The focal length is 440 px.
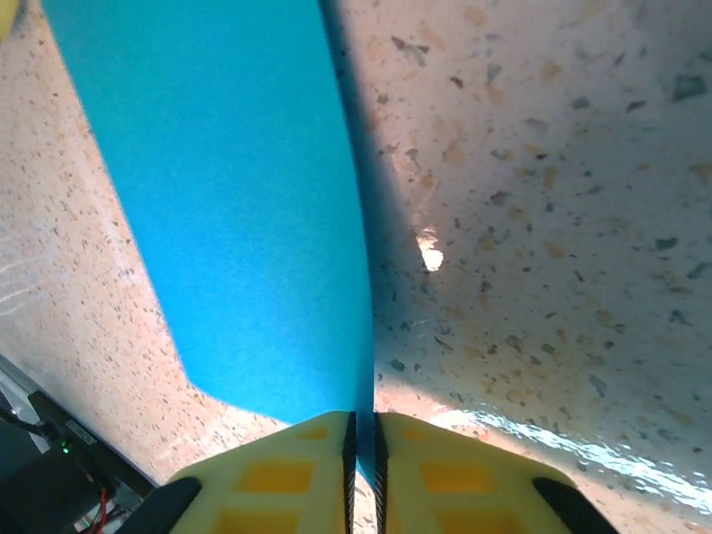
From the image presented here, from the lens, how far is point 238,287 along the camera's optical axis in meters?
0.12

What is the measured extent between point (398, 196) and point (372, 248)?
0.55 inches

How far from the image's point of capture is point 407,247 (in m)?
0.09

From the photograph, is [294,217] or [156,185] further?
[156,185]

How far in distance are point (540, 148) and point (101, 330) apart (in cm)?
22.6

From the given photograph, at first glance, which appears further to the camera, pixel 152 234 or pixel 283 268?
pixel 152 234

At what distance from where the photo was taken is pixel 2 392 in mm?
520

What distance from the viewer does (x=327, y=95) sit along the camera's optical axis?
3.08 inches

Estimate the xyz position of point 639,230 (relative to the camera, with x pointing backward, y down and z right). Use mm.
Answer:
(-60, -6, 39)

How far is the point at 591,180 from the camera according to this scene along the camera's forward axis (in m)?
0.06

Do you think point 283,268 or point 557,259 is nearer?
point 557,259

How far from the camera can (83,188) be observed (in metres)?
0.16

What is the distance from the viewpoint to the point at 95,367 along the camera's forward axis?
10.22 inches

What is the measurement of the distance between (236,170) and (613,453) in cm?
9.7

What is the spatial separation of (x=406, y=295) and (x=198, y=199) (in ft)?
0.21

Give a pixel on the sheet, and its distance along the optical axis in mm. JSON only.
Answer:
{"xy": [223, 189], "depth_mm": 109}

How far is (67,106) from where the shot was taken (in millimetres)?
138

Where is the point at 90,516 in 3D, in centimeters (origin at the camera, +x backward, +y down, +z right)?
(-37.8, 21.5, -23.4)
